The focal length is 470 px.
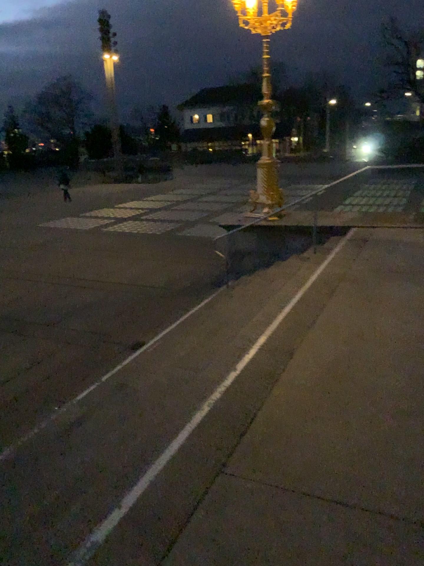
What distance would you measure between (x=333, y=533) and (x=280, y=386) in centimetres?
113

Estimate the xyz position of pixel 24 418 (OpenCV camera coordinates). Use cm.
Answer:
(-186, 141, 470)

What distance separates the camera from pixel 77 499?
2.31 m

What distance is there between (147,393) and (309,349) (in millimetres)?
1258

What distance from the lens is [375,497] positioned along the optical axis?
2.01 metres

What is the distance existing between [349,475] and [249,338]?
5.81ft

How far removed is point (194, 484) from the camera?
215 cm

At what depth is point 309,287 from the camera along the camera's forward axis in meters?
4.76

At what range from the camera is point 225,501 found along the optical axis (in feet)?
6.68

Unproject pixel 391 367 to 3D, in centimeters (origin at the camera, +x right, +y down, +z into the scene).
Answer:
(117, 59, 306)

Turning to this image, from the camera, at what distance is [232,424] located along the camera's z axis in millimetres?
2580

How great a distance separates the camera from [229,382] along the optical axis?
9.88 feet

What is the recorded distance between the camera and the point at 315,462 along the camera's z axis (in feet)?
7.36

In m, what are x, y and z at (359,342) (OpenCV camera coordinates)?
(1.09, 0.48, 3.44)

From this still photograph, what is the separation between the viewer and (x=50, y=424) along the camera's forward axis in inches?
160

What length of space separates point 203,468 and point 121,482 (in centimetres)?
42

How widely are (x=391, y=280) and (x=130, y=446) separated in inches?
122
